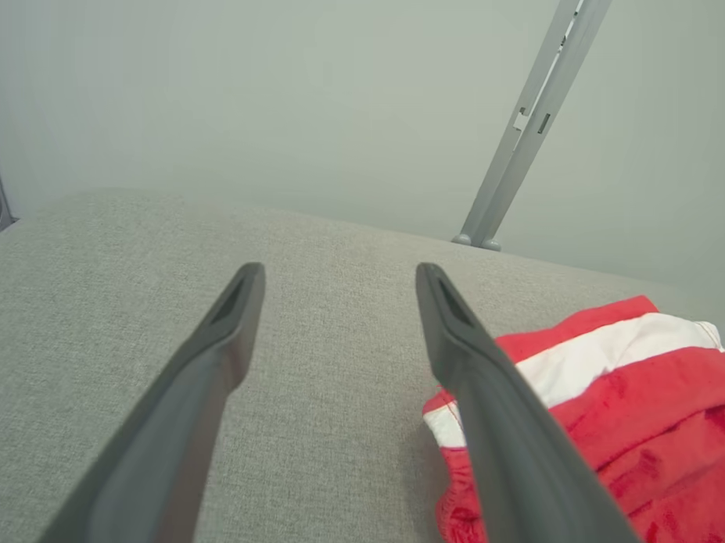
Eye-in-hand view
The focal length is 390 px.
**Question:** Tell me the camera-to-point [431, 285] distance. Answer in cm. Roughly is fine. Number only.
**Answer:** 10

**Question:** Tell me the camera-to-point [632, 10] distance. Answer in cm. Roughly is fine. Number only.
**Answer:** 59

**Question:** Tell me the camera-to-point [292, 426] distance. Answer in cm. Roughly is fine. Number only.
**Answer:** 23

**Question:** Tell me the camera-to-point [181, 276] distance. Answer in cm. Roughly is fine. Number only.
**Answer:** 31

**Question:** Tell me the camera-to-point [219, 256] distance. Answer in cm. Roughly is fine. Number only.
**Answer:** 34

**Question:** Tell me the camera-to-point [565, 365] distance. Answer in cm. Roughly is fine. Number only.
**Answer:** 26

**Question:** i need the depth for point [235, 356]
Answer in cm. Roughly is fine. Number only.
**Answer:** 8

